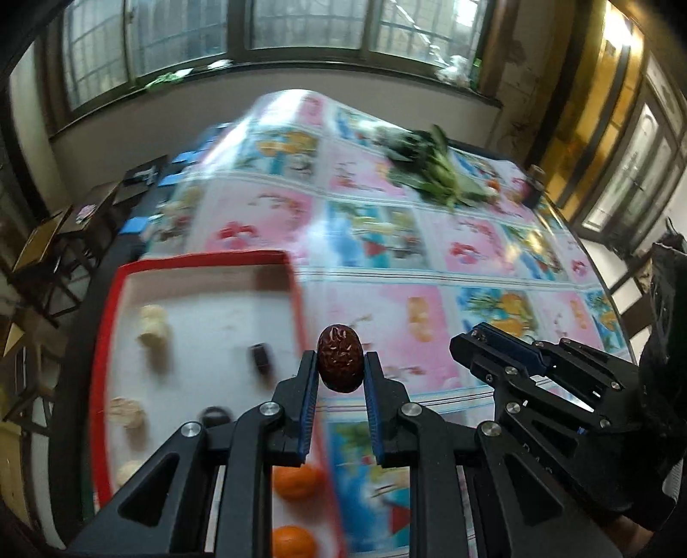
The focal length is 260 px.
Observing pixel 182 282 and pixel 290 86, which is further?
pixel 290 86

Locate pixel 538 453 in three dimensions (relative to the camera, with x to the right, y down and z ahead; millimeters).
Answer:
(73, 60, 63)

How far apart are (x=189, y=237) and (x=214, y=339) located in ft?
0.453

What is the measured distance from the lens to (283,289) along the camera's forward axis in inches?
10.54

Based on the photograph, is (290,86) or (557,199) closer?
(290,86)

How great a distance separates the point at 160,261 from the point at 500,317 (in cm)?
39.4

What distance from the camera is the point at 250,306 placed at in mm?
252

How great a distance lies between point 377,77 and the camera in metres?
0.927

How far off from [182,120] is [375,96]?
3.172 ft

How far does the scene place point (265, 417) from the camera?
0.071m

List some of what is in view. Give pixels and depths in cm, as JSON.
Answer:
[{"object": "red-edged white tray", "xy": [201, 262], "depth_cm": 25.0}, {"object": "wrinkled red date", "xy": [338, 363], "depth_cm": 11.2}, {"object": "table", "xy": [429, 274], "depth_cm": 30.5}]

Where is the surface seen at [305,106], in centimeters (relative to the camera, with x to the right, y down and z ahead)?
(-6.9, -36.4, 42.9)

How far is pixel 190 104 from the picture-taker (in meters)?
0.894

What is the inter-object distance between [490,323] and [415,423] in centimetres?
25.5

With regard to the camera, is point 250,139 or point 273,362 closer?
point 273,362

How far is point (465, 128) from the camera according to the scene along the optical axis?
1137 mm

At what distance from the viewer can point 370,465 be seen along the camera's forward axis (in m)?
0.181

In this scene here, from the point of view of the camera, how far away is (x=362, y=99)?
101.9 centimetres
